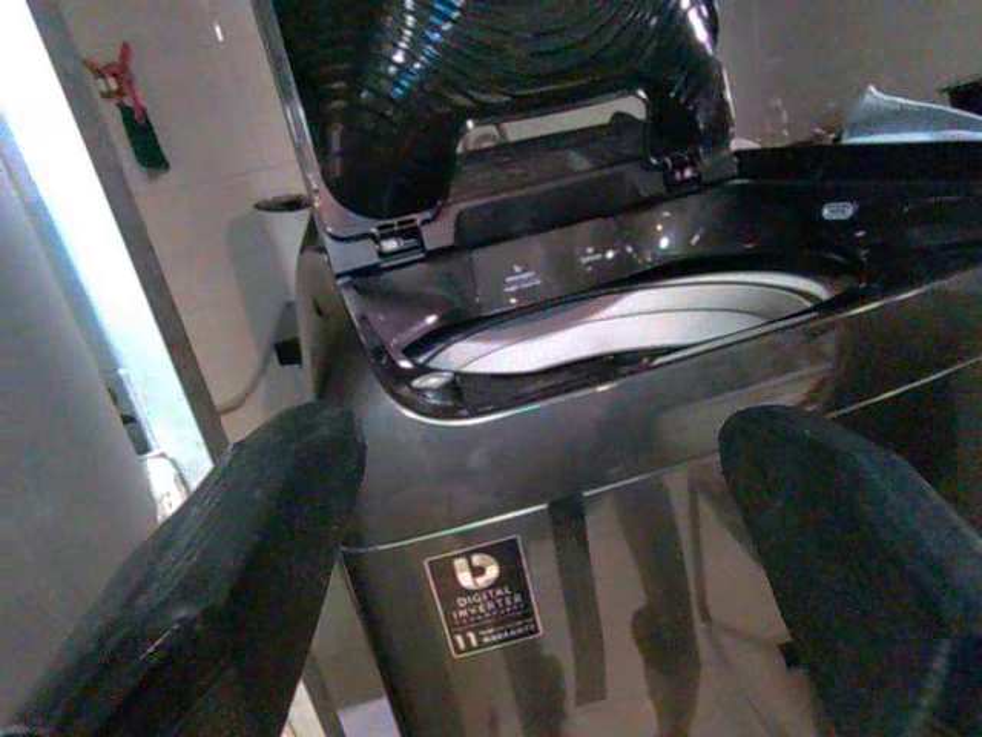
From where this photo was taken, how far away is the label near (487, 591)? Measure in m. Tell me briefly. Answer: The label near (487, 591) lies at roughly 0.333 m from the camera.
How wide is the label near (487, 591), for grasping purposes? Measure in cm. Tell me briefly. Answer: Side to side, the width of the label near (487, 591) is about 4.9 cm.
